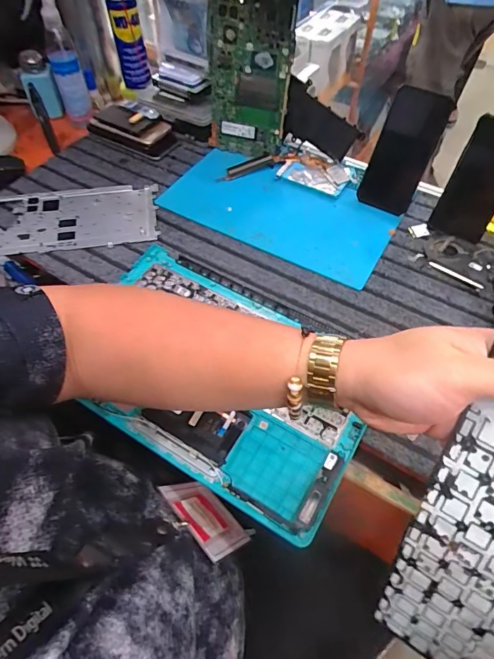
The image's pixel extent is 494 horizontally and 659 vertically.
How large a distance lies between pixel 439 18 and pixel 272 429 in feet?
4.750

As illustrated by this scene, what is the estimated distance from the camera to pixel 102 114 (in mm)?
784

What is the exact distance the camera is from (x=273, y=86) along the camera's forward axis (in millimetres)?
667

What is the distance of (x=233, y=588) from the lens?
440 millimetres

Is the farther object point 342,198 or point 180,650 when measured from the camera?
point 342,198

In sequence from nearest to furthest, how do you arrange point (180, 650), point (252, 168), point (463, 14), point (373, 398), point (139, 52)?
point (373, 398), point (180, 650), point (252, 168), point (139, 52), point (463, 14)

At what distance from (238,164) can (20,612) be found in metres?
0.669

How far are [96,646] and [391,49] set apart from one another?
1799 mm

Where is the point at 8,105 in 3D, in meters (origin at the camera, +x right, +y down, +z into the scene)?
(-0.512, -0.480, 0.896)

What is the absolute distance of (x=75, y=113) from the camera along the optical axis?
829 mm

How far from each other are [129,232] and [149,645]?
513 mm

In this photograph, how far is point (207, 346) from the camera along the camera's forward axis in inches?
12.20

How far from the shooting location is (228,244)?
2.014 ft

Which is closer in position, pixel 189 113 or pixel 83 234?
pixel 83 234

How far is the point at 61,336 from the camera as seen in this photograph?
0.336 metres

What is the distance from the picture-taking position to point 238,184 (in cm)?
70.0

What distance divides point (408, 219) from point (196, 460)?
1.564ft

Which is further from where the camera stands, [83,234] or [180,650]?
[83,234]

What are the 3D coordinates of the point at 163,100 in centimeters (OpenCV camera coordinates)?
(-15.7, -42.7, 78.1)

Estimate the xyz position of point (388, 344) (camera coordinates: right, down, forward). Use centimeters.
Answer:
(9.3, 1.0, 27.6)

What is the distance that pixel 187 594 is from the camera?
13.89 inches

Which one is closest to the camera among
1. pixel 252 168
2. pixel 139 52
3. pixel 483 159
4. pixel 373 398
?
pixel 373 398

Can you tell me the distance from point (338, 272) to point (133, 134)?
1.527 ft
